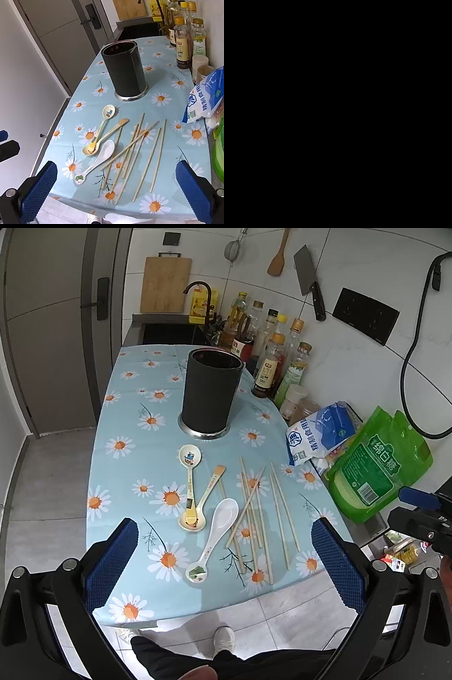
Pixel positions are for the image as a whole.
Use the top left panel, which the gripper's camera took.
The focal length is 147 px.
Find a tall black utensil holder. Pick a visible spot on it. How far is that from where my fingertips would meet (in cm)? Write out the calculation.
Where the fingertips would meet: at (117, 162), depth: about 12.9 cm
Tall black utensil holder: at (125, 71), depth: about 38.8 cm
Ahead = object depth - fingertip depth = 38.8 - 12.9 = 25.9 cm
Right of the fingertips: about 2.5 cm
Down from the fingertips: about -17.6 cm
Total distance = sqrt(ahead^2 + right^2 + down^2) = sqrt(25.9^2 + 2.5^2 + (-17.6)^2) = 31.4 cm
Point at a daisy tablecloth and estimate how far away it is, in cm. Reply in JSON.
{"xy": [165, 205], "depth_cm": 24.7}
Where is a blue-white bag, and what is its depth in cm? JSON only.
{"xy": [210, 95], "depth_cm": 29.0}
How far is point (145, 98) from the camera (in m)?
0.45
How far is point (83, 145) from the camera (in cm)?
40.7
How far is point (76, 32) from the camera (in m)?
1.29
